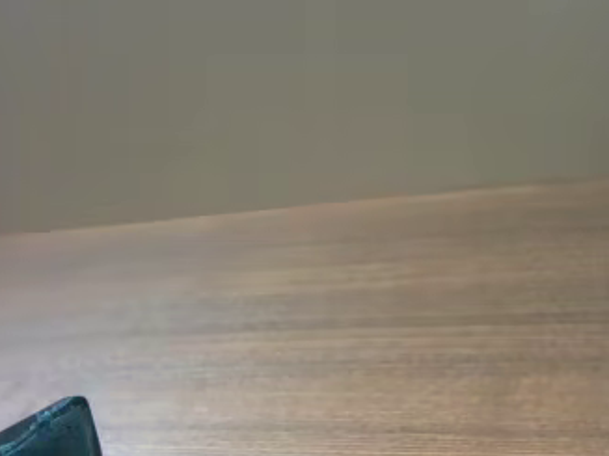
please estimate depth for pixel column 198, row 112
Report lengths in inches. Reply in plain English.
Pixel column 198, row 112 is at a depth of 25.8 inches.
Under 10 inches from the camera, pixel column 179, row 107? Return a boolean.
false
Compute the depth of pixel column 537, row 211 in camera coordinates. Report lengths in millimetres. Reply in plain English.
Pixel column 537, row 211 lies at roughly 530 millimetres from the camera.
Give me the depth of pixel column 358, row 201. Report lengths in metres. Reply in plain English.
From the viewpoint of this photo, pixel column 358, row 201 is 0.650 metres away.
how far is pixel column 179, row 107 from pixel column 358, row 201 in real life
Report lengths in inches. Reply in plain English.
The straight-line distance between pixel column 358, row 201 and pixel column 179, row 107 is 8.4 inches.
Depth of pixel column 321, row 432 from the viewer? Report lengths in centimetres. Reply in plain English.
Pixel column 321, row 432 lies at roughly 36.5 centimetres from the camera.
